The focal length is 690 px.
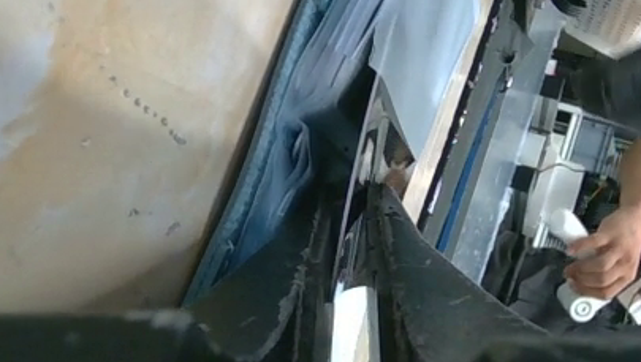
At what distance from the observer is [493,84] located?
389mm

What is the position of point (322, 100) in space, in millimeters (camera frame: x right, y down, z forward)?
(0, -15, 122)

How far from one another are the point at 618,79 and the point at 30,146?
0.460ft

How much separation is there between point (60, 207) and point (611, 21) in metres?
0.90

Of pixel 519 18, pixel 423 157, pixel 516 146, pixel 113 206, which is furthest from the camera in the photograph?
pixel 516 146

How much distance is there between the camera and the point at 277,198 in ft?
0.41

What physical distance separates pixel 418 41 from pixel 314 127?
45 millimetres

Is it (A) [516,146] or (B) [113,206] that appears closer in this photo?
(B) [113,206]

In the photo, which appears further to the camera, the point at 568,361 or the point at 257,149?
the point at 257,149

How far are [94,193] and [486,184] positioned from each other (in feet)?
1.50

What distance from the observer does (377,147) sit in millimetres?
150

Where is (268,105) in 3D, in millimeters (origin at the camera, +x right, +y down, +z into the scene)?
(-9, -13, 114)

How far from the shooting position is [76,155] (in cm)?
7.6

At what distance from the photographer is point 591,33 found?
905 millimetres

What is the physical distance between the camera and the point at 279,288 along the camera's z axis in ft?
0.31

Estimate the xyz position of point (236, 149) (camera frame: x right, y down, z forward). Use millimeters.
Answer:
(-14, -5, 113)

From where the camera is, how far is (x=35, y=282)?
0.08 meters

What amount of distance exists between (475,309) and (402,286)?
0.039ft

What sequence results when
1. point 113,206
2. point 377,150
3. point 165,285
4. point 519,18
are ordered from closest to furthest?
point 113,206 → point 165,285 → point 377,150 → point 519,18

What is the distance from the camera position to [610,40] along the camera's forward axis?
0.89 meters

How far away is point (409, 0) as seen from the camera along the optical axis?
0.14m

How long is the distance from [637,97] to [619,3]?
2.428 feet

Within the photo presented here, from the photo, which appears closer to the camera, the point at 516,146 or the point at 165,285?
the point at 165,285
